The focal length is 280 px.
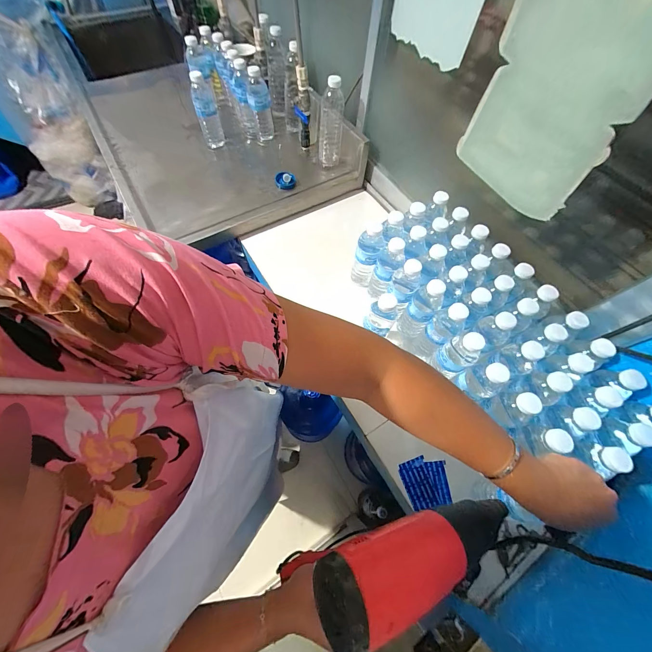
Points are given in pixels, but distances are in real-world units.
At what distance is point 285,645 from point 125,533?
136.0 centimetres

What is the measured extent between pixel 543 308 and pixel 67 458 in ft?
2.240

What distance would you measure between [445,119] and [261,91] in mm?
552

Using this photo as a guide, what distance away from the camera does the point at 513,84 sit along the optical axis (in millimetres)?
450

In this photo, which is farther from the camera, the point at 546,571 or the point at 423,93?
the point at 423,93

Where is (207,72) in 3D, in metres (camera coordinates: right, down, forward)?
(-0.403, -0.864, 0.938)

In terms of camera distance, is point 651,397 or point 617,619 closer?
point 617,619

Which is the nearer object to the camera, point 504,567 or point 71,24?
point 504,567

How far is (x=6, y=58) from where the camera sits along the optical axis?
4.446 feet

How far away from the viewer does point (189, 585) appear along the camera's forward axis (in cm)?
23.6

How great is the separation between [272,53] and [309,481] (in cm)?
158.6

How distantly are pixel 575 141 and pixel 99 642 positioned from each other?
0.755 meters

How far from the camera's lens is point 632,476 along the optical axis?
500 mm

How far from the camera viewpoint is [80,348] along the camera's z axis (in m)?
0.152

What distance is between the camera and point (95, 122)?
2.889 ft

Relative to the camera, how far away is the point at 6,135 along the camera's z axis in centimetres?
159.2

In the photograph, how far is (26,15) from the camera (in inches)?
51.09

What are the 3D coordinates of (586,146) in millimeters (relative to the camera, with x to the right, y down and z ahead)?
(385, -266, 408)

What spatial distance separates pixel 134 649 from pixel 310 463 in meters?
1.112

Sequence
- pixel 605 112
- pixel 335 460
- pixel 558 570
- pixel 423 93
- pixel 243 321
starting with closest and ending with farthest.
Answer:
pixel 243 321 < pixel 605 112 < pixel 558 570 < pixel 423 93 < pixel 335 460

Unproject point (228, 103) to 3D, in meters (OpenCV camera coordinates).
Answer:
(-0.335, -0.768, 0.951)

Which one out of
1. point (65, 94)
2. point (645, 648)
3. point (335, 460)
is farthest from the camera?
point (65, 94)

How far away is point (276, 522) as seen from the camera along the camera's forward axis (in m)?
1.144
